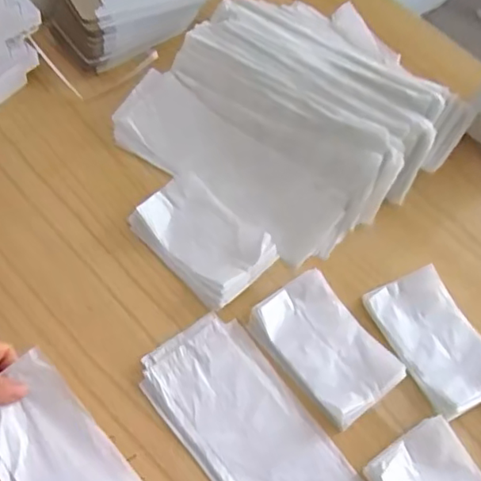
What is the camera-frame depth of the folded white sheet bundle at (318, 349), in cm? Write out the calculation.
Edges: (275, 292), (376, 405)
Real span parallel to the image plane ≈ 13.8 cm
Span in pixels = √((376 - 275)² + (405 - 292)²) = 152 px
Focal length ≈ 590 px
Distance from the camera = focal length · real span / span in pixels = 590 · 13.8 / 152 = 53.6 cm
